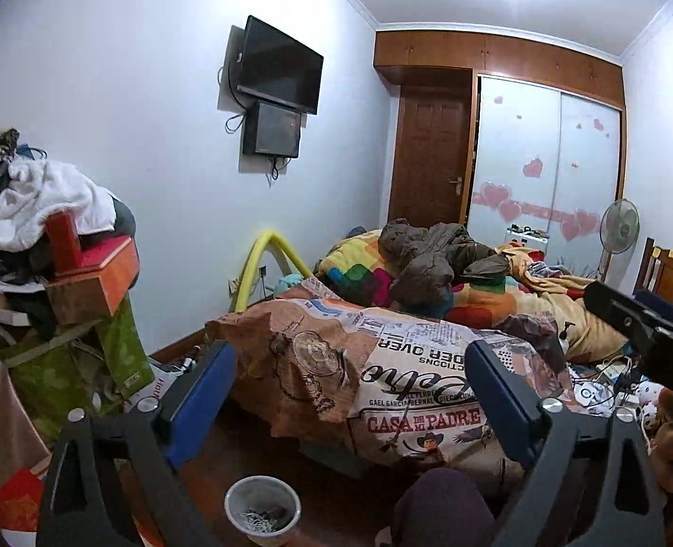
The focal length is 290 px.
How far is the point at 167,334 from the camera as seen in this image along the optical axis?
121.6 centimetres

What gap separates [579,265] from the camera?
1978 mm

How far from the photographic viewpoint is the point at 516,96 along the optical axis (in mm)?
1864

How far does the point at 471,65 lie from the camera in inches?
76.62

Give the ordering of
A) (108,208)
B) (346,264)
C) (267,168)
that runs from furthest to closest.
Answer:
(267,168)
(346,264)
(108,208)

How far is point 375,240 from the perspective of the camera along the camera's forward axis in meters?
1.320

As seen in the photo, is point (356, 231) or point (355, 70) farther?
point (356, 231)

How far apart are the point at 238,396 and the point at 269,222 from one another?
1.175m

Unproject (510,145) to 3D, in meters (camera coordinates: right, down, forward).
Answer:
(1.505, -1.105, 2.037)

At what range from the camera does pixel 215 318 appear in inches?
58.44

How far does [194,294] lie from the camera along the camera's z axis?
4.359ft

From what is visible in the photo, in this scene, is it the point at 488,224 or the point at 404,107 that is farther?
the point at 404,107

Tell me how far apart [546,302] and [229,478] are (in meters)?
1.270

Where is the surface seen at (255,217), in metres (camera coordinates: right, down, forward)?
(-0.462, -0.317, 1.609)

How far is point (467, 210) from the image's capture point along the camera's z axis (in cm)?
239.0

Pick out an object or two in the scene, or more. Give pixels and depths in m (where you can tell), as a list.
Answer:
- white bowl (263,511)
- bed (398,384): 0.624 m
- wood floor (235,447): 0.857 m
- TV (278,65): 1.262 m

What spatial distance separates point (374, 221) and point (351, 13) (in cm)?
226.0

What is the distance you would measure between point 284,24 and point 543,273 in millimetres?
1948
